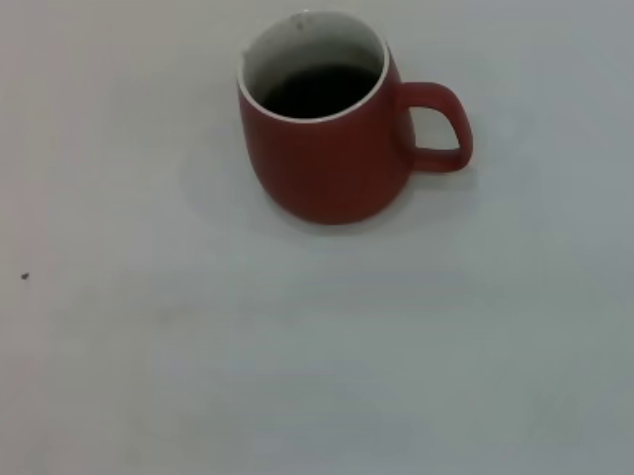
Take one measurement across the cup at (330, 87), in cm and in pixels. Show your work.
Real size ≈ 10.3 cm
Endpoints: (292, 16), (392, 201)
Size in pixels = √((392 - 292)² + (201 - 16)²) = 210 px
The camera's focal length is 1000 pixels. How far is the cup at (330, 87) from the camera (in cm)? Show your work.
Distance from the camera = focal length × real size / size in pixels = 1000 × 10.3 / 210 = 49.0 cm
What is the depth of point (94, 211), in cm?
52.2
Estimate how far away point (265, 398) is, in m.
0.47
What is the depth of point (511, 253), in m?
0.50
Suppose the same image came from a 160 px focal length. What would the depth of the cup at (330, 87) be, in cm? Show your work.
Distance from the camera = focal length × real size / size in pixels = 160 × 10.3 / 210 = 7.8 cm
